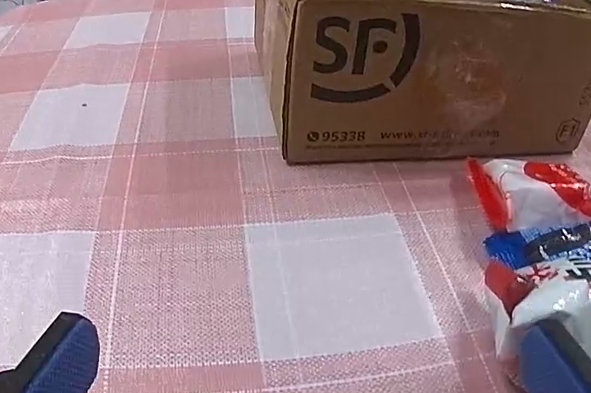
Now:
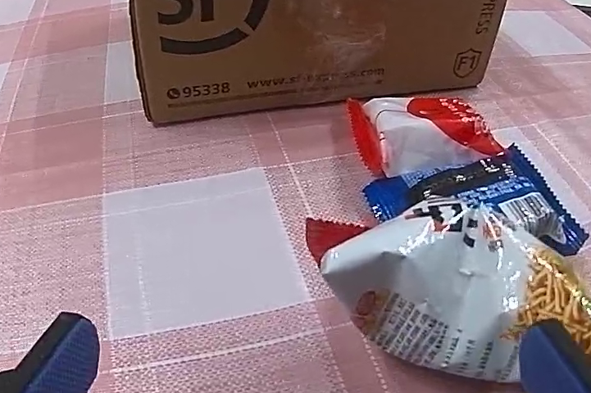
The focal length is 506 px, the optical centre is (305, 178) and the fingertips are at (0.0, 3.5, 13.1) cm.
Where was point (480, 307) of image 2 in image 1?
out of view
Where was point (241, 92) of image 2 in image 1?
[374, 141]
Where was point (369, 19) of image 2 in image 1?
[493, 85]
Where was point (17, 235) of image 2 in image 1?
[157, 255]
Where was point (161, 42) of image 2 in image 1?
[312, 88]
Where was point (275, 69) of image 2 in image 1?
[407, 123]
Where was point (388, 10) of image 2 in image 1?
[510, 79]
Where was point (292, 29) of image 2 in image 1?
[428, 89]
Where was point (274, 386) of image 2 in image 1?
out of view
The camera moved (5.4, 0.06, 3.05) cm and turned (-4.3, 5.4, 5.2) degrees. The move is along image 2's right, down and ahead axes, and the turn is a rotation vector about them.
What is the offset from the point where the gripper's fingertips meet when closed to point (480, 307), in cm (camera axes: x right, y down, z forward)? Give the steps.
Match in image 1: out of view, so can't triangulate
Depth: about 17.1 cm
Right of the camera: about 6.3 cm
Down from the camera: about 4.7 cm
From the fingertips = (right, down, depth) - fingertips = (6.3, 4.7, 17.1) - (0.0, 3.5, 13.1) = (6.3, 1.2, 4.0) cm
Between the fingers? no
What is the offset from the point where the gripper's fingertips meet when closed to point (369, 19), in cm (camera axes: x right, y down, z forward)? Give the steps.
Match in image 1: (493, 85)
Lens distortion: too large to triangulate
Depth: about 30.5 cm
Right of the camera: about 4.0 cm
Down from the camera: about -10.0 cm
From the fingertips = (right, down, depth) - fingertips = (4.0, -10.0, 30.5) - (0.0, 3.5, 13.1) = (4.0, -13.5, 17.4) cm
Between the fingers? no
